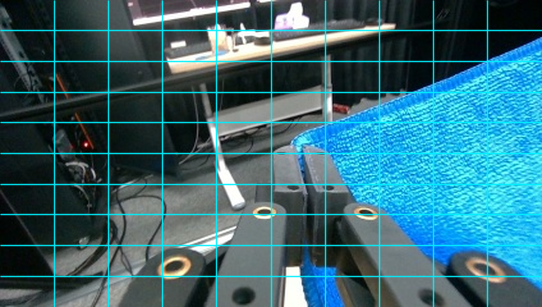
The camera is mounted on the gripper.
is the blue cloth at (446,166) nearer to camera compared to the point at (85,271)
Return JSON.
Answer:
{"answer": true}
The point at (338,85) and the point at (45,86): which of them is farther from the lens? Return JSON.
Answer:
{"answer": "point at (338,85)"}
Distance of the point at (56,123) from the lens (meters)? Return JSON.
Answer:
{"answer_m": 1.47}
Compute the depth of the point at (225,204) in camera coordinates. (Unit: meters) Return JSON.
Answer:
{"answer_m": 1.48}
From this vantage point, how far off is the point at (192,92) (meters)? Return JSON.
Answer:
{"answer_m": 1.77}
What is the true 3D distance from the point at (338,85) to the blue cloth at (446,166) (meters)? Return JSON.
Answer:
{"answer_m": 2.22}
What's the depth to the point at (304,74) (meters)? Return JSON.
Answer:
{"answer_m": 2.09}
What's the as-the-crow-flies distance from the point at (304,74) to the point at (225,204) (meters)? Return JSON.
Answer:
{"answer_m": 1.17}
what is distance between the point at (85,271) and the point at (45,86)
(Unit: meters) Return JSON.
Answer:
{"answer_m": 0.99}
